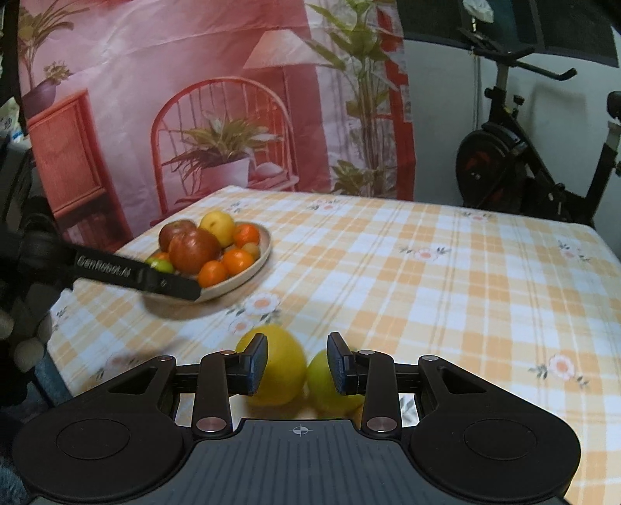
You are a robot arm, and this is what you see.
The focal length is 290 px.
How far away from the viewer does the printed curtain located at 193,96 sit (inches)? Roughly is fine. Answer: It's about 25 in away.
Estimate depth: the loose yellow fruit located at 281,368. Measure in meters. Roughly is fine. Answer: Its depth is about 0.18 m.
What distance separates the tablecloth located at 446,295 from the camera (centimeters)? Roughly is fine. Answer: It's about 28 cm away.
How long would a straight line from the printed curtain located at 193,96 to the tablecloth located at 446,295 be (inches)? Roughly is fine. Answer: Approximately 30 in.
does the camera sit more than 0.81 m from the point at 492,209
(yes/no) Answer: Yes.
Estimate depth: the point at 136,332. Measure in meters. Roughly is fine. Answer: Looks like 0.30 m.
